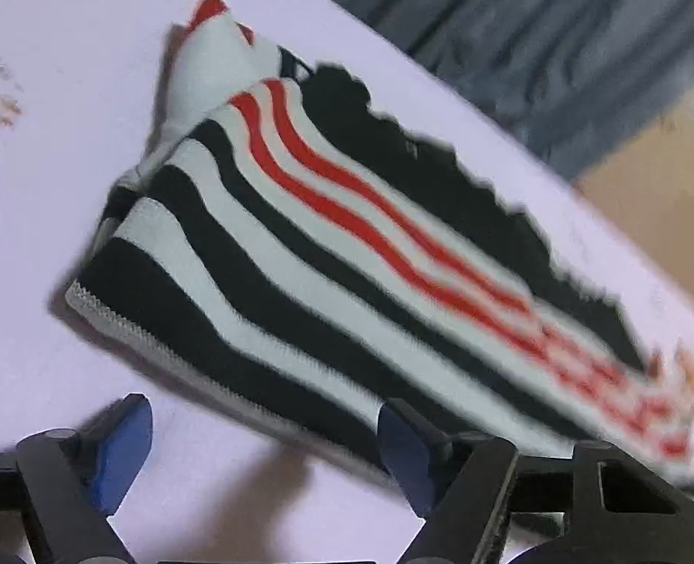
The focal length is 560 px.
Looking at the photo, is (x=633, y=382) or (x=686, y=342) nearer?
(x=633, y=382)

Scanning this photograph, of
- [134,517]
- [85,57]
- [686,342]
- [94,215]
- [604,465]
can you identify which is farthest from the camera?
[686,342]

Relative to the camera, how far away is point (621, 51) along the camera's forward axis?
4.692ft

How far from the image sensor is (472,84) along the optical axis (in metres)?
1.579

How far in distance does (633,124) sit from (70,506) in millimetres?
1848

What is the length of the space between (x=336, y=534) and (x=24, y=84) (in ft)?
0.633

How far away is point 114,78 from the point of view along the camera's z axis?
0.214m

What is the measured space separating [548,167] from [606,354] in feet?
4.589

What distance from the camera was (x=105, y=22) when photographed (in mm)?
240

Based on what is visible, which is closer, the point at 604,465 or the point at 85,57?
the point at 604,465

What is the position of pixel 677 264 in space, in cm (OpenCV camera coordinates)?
(142.3, -6.9, 208.6)

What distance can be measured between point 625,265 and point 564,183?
41.40 inches

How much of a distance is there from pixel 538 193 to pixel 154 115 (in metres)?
0.479

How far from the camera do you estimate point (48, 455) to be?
85 mm

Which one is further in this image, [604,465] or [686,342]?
[686,342]

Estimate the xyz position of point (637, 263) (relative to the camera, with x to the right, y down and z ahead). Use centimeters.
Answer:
(43.9, -2.6, 75.9)

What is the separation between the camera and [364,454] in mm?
173

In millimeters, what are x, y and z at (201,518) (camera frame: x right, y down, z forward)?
(-35, 60, 129)

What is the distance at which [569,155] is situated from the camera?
5.389 ft

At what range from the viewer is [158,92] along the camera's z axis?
0.230 m

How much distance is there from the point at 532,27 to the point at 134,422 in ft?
5.554

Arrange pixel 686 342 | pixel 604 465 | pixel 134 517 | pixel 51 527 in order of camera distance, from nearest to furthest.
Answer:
pixel 51 527 < pixel 604 465 < pixel 134 517 < pixel 686 342

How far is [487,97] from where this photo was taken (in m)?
1.553
